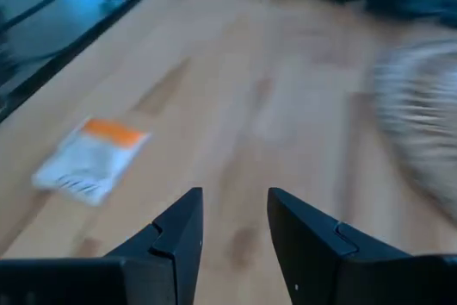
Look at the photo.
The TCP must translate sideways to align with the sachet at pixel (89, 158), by 0.12 meters to the left.
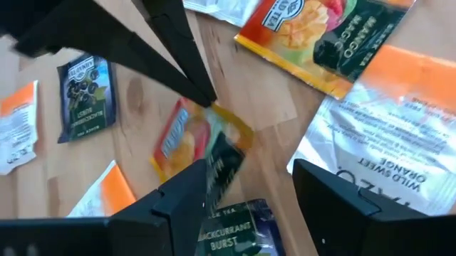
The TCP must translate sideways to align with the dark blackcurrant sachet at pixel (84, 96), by 0.14 meters to the left.
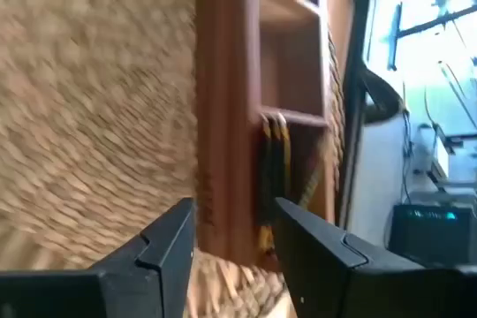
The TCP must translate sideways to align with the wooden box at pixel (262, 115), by 0.02 meters to the right.
